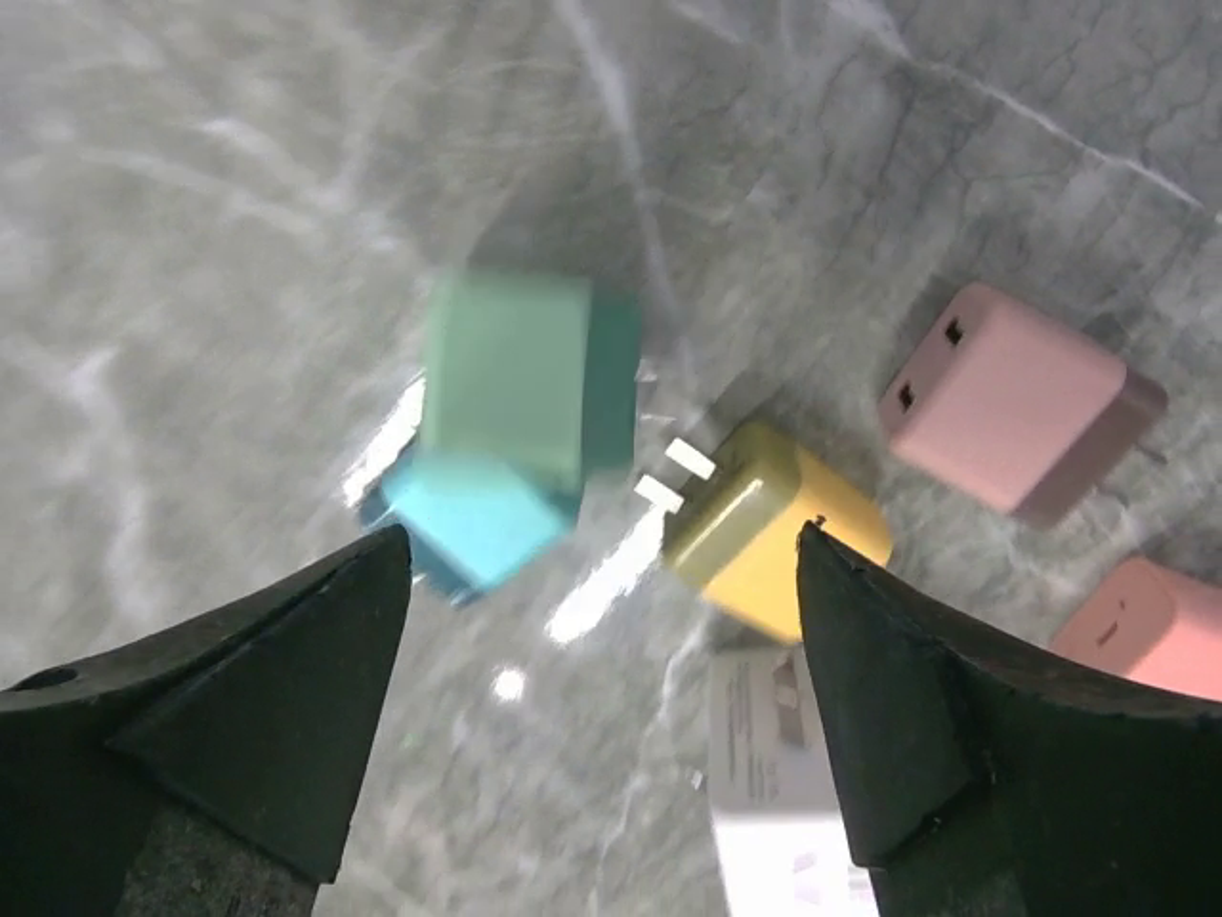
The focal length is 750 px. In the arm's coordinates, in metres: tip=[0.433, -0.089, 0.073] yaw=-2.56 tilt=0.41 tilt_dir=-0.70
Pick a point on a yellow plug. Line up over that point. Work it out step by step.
Yellow plug: at (736, 520)
Where the gripper would land: (634, 423)
Gap right in the picture ≈ 0.028 m
Gap up in the picture ≈ -0.012 m
Picture right, in the arm's axes = (cos(yaw), sin(yaw)) = (cos(-2.56), sin(-2.56)) = (-0.836, -0.549)
Picture up, in the arm's axes = (-sin(yaw), cos(yaw)) = (0.549, -0.836)
Move = gap right · picture right + gap up · picture up = 0.028 · (-0.836, -0.549) + (-0.012) · (0.549, -0.836) = (-0.030, -0.005) m
New position = tip + move = (0.433, -0.089) + (-0.030, -0.005) = (0.403, -0.094) m
Length of the move = √((-0.030)² + (-0.005)²) = 0.030 m
Lined up before moving (within 0.02 m)? 0.030 ≥ 0.02, so no
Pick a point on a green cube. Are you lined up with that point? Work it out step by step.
Green cube: at (531, 354)
Where the gripper would land: (634, 423)
Gap right in the picture ≈ -0.017 m
Gap up in the picture ≈ 0.033 m
Picture right, in the arm's axes = (cos(yaw), sin(yaw)) = (cos(-2.56), sin(-2.56)) = (-0.836, -0.549)
Picture up, in the arm's axes = (-sin(yaw), cos(yaw)) = (0.549, -0.836)
Move = gap right · picture right + gap up · picture up = -0.017 · (-0.836, -0.549) + 0.033 · (0.549, -0.836) = (0.032, -0.018) m
New position = tip + move = (0.433, -0.089) + (0.032, -0.018) = (0.465, -0.107) m
Length of the move = √(0.032² + (-0.018)²) = 0.037 m
Lined up (within 0.02 m)? 0.037 ≥ 0.02, so no
